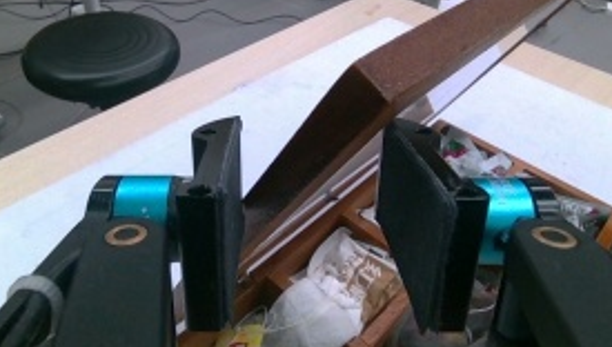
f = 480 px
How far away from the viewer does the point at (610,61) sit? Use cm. 208cm
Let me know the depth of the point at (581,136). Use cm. 47cm
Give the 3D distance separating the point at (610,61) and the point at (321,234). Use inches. 89in
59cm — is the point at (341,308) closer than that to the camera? Yes
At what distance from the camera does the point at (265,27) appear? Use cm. 199cm
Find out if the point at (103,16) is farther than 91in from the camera No
